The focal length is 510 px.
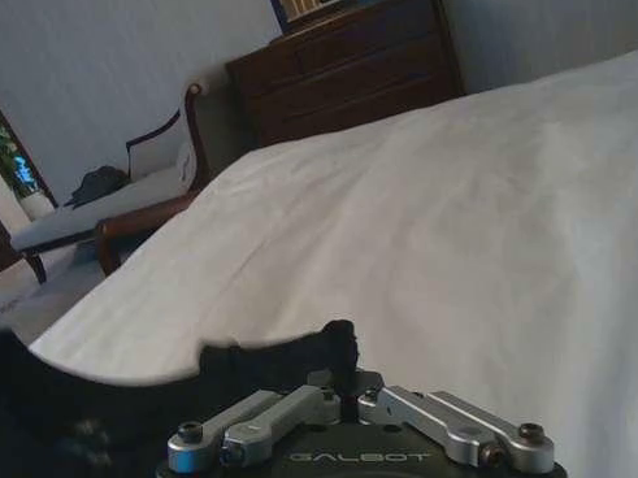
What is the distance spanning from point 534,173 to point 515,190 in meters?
0.053

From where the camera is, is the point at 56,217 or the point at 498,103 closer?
the point at 498,103

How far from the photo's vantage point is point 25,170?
4.794m

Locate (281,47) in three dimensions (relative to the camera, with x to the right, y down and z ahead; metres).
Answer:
(-0.192, -0.974, 2.632)

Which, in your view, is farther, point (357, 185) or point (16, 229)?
point (16, 229)

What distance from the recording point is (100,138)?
145.50 inches

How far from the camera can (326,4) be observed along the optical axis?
2908 millimetres

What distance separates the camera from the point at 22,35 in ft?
11.465

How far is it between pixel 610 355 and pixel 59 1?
12.709 feet

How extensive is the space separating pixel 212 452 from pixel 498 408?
0.246 meters

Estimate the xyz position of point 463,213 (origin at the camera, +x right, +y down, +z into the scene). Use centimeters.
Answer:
(16.4, -2.8, 58.2)

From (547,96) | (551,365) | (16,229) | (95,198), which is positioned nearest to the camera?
(551,365)

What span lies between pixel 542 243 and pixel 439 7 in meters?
2.218

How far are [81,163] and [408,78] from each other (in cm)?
259.7

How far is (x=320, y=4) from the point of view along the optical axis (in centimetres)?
291.5

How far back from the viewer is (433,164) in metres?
0.765

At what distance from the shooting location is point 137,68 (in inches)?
133.19

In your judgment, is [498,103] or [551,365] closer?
[551,365]

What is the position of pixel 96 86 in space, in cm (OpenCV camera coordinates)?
(-152.5, -104.7, 352.1)

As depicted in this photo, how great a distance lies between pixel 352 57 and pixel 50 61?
7.416 ft

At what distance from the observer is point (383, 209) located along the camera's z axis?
2.218 ft

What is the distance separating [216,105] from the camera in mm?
2792

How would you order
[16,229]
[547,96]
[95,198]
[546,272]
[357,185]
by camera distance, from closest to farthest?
[546,272], [357,185], [547,96], [95,198], [16,229]
